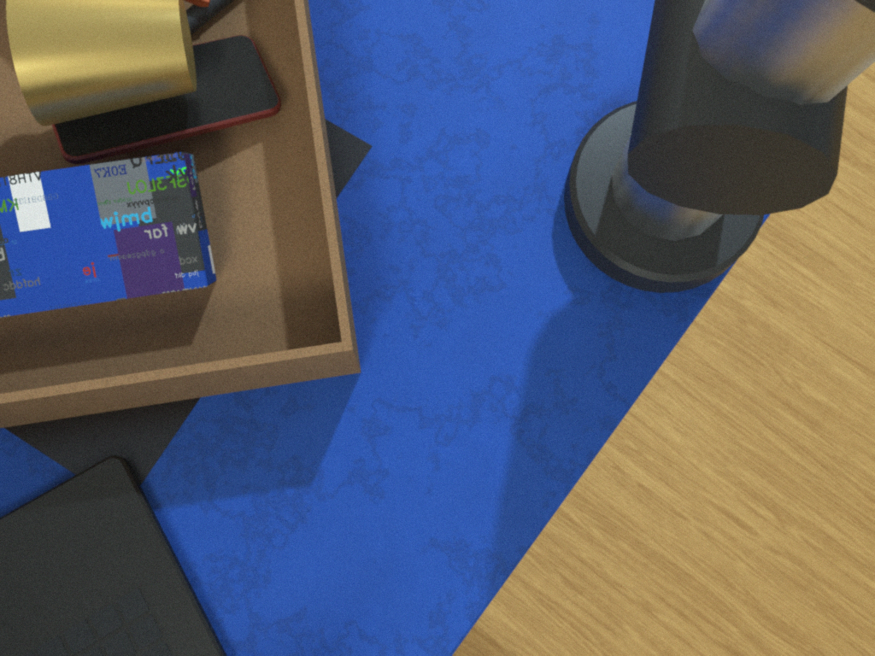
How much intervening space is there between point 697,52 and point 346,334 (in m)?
0.263

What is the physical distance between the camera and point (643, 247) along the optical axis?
2.062 ft

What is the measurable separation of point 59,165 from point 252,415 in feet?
0.787

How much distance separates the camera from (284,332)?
25.32 inches

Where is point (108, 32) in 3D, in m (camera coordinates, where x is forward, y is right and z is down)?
(0.568, -0.206, -0.186)

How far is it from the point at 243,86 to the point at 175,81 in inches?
3.19

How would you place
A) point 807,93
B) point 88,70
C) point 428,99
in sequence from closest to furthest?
point 807,93, point 88,70, point 428,99

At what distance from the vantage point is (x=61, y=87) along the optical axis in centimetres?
57.2

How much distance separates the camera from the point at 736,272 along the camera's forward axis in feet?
4.617

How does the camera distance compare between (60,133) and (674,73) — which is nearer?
(674,73)

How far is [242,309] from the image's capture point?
25.47 inches

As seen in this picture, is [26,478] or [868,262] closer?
[26,478]

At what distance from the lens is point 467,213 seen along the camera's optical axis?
670mm

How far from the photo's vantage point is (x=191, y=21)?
685 millimetres

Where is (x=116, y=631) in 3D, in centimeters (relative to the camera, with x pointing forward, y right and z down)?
(58.5, -20.8, 19.7)

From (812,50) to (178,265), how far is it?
1.345ft

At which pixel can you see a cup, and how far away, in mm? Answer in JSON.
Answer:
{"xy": [98, 55], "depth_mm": 568}

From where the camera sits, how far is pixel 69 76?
56.9 cm
